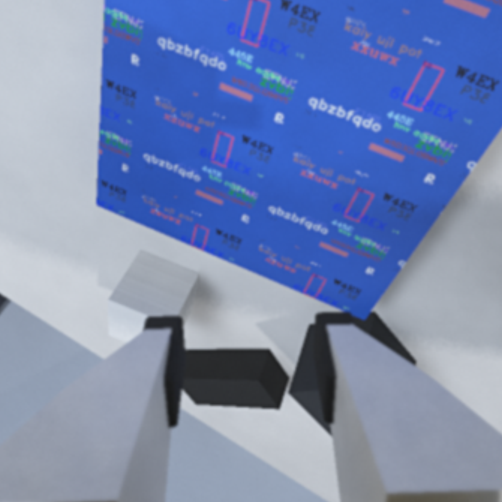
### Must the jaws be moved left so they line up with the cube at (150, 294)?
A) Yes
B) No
A

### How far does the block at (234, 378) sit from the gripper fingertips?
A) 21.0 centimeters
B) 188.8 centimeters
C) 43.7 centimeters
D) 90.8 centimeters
A

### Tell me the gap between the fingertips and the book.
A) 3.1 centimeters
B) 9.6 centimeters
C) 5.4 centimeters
B

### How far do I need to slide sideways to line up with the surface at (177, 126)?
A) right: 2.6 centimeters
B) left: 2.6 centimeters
B

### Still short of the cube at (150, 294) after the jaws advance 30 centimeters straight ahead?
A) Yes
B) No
B

